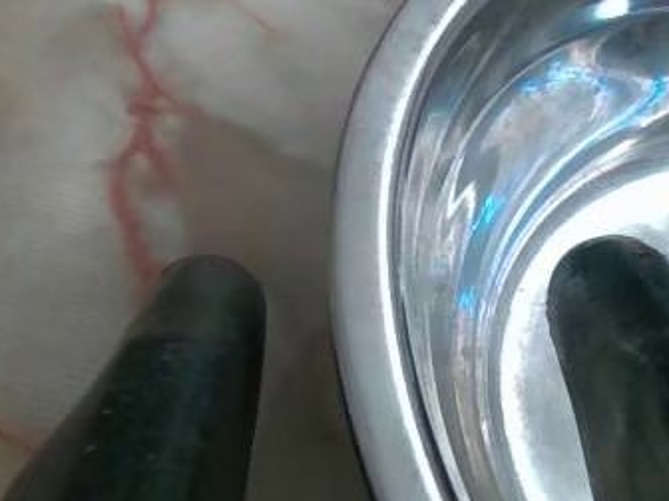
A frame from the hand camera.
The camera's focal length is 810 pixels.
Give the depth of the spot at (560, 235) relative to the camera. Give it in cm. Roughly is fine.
15cm
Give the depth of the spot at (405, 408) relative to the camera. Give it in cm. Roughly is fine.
7cm
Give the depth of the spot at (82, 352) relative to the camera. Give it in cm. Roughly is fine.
12cm
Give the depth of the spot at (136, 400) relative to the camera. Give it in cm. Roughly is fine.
7cm
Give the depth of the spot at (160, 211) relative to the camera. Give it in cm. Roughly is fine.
14cm
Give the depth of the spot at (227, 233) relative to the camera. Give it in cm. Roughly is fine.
14cm
